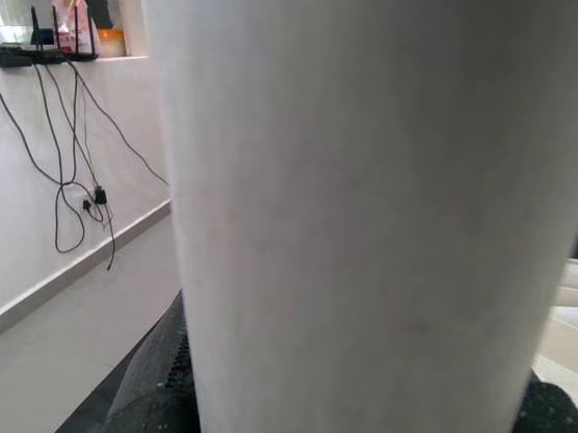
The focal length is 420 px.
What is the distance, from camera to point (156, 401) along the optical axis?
65 millimetres

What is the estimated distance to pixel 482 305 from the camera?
5.1 cm

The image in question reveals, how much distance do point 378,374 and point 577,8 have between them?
0.04 meters

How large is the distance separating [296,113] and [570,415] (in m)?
0.06

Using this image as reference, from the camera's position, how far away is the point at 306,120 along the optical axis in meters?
0.04

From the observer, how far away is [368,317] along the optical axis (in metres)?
0.05

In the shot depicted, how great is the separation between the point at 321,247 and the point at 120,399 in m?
0.04

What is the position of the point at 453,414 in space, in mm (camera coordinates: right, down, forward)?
(23, 27, 58)

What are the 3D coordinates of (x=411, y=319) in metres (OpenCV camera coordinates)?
(0.015, 0.012, 0.051)

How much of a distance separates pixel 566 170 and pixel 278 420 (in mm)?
49

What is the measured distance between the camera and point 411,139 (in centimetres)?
4.3

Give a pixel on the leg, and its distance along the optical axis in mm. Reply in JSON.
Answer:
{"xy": [358, 223], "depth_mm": 46}

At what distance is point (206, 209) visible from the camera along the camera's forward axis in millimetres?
52

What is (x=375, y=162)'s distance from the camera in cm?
4.4

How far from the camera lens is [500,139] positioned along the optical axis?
0.142 ft
